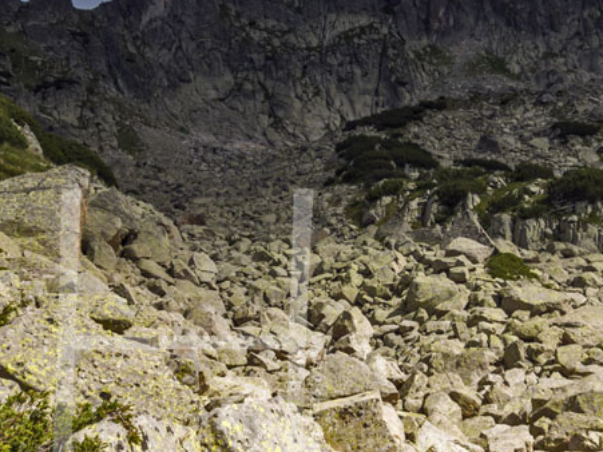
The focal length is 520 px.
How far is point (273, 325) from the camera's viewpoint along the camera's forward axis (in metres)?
14.4

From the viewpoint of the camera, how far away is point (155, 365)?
21.7ft

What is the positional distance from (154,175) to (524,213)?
132 ft

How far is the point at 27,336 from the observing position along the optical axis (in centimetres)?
617

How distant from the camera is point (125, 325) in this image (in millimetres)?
8189

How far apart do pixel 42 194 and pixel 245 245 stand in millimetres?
11525

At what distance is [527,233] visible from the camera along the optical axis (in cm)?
2713

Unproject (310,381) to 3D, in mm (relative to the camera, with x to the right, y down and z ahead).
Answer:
(214, 2573, 8795)

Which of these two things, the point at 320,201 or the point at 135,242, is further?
the point at 320,201

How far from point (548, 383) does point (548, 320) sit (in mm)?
3025

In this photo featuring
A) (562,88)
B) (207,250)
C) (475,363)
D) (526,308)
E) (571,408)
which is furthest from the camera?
(562,88)

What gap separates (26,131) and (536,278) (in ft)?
102

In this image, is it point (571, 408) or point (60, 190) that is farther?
point (60, 190)

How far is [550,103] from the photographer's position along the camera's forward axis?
56.7 m

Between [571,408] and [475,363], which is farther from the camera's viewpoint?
[475,363]

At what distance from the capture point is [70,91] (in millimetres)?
76580

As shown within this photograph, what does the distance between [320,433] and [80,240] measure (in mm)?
10647

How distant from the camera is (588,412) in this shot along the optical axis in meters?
7.53

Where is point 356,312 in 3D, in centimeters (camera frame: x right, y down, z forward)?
(162, 240, 1462)

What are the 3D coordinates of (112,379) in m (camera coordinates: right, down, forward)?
(-2.05, 1.70, 6.17)

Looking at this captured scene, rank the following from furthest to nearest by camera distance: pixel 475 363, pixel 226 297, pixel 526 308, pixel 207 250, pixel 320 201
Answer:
pixel 320 201 → pixel 207 250 → pixel 226 297 → pixel 526 308 → pixel 475 363

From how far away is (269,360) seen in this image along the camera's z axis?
10.5 meters

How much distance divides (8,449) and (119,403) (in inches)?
53.9
